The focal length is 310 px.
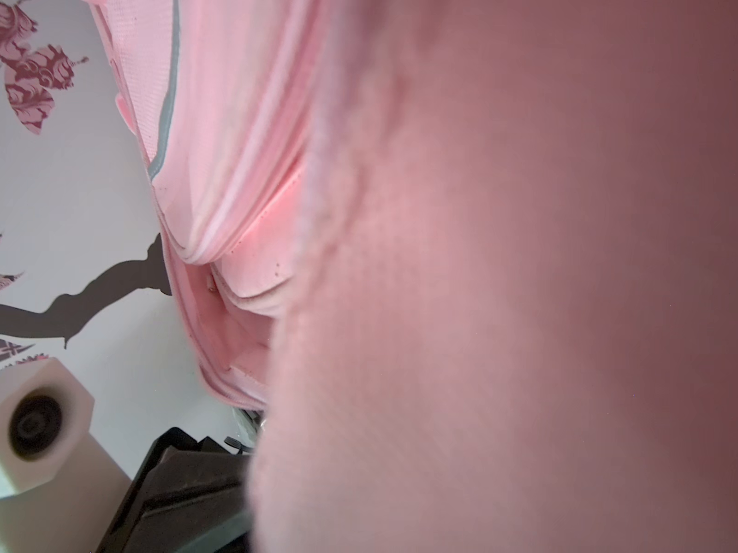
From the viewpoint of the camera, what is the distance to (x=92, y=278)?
0.48 meters

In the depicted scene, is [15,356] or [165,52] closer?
[165,52]

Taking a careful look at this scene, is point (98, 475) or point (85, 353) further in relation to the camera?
point (85, 353)

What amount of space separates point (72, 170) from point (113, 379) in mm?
328

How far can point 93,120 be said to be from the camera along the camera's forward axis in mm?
471

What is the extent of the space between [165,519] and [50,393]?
0.06m

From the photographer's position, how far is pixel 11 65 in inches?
16.18

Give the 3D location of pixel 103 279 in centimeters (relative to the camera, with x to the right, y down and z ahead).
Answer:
(-44.6, 0.5, 49.2)

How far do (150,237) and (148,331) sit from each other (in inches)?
6.19

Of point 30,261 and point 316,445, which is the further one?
point 30,261

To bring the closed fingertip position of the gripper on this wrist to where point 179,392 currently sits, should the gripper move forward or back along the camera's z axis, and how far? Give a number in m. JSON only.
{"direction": "forward", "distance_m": 0.482}

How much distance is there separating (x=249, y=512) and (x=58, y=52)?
0.68 meters

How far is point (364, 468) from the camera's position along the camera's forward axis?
2.85 inches

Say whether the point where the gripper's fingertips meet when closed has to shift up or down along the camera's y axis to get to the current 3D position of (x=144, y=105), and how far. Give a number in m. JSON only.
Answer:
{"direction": "up", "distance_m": 0.119}

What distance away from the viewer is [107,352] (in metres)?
0.50

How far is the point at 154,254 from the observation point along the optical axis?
53.6 centimetres

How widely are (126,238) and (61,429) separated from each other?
51.4 centimetres

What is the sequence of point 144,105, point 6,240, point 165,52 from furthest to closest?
point 6,240
point 144,105
point 165,52

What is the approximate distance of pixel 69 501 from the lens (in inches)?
4.59

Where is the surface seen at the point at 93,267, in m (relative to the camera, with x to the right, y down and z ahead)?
(-0.455, -0.015, 0.483)

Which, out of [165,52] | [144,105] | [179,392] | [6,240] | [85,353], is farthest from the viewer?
[179,392]

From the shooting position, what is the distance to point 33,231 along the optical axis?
1.429ft

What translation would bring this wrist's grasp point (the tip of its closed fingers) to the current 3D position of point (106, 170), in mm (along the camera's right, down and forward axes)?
(-432, -213, 389)

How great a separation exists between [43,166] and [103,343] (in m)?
0.27

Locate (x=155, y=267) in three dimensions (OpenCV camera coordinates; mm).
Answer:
(-387, -16, 538)

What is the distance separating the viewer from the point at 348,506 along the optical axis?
0.222 ft

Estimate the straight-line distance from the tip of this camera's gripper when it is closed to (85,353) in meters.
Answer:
0.61
